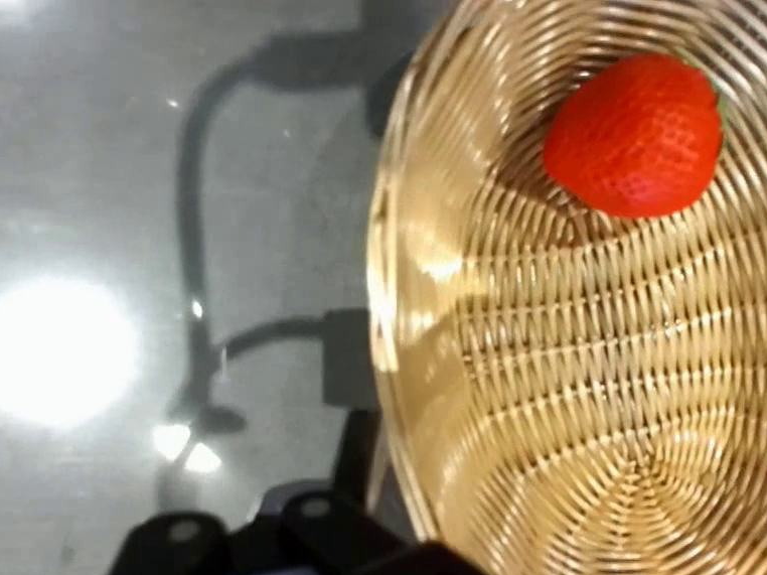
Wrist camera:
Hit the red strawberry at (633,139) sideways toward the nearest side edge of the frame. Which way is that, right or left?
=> right
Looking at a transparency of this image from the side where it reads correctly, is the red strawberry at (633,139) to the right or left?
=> right
